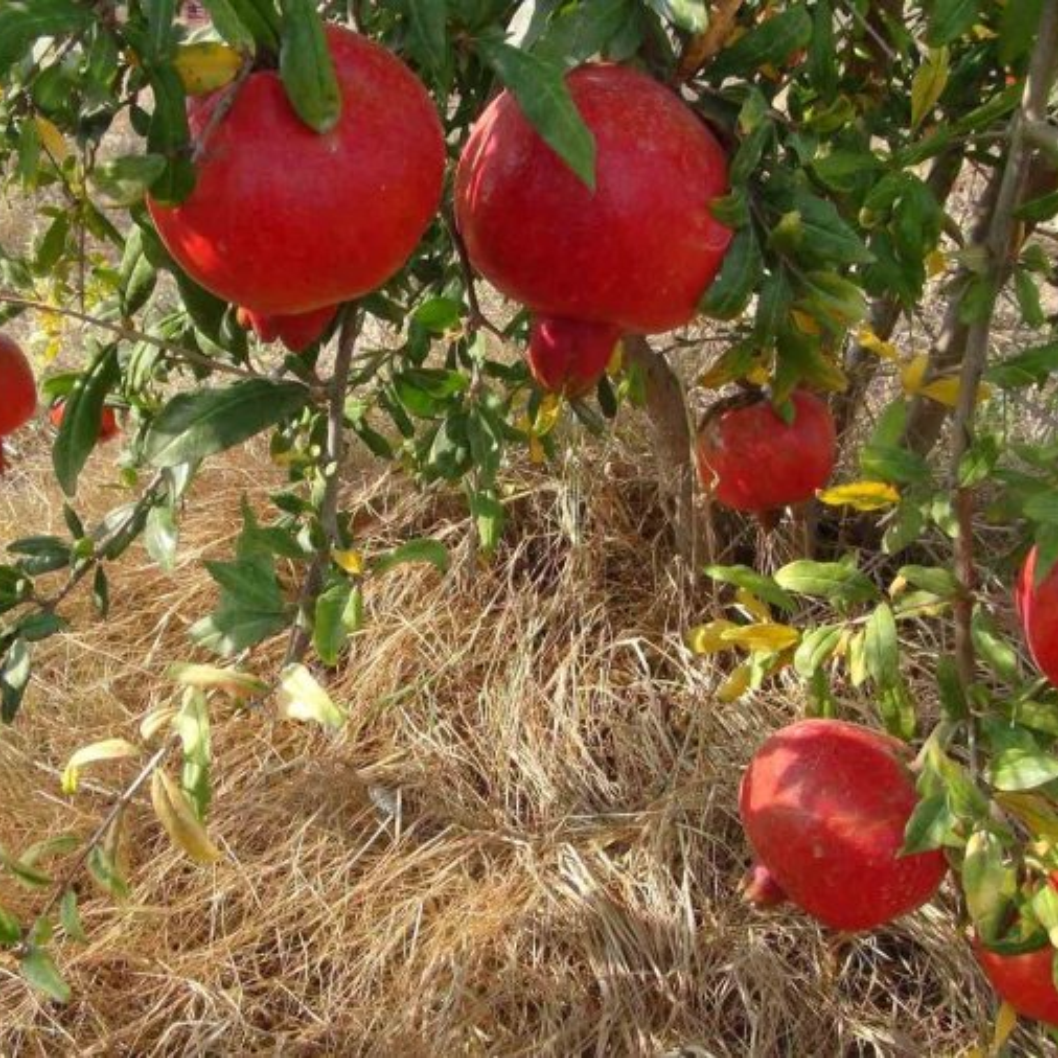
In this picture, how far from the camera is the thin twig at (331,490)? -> Roughly 65.3cm.
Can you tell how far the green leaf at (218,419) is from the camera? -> Roughly 64.5cm.
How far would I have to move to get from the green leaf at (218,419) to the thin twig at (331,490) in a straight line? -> Roughly 5.0cm.
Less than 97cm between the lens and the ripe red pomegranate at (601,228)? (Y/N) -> Y.
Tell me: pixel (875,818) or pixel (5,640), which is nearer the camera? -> Pixel (875,818).
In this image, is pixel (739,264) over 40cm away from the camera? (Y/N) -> Y.
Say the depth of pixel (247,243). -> Roughly 49.7cm.
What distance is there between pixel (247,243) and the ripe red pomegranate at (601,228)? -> Roughly 11.1cm.
